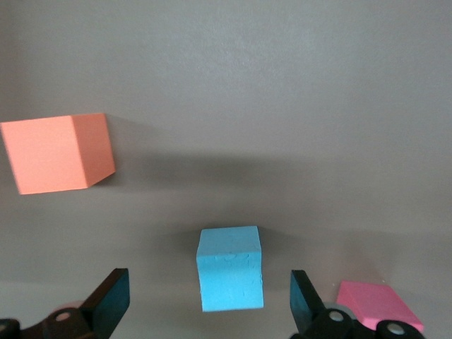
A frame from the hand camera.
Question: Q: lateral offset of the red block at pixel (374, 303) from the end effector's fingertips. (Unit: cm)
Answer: right by 16.5 cm

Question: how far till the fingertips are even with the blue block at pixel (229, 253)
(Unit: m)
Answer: 0.082 m

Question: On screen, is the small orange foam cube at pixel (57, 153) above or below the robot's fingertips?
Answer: above

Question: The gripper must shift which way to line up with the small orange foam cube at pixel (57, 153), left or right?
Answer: left

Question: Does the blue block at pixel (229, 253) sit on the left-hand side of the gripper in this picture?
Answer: no

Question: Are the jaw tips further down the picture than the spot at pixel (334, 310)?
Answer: no

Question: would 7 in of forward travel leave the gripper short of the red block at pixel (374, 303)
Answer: no

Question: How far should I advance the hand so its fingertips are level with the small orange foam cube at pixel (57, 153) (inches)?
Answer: 2.6 in

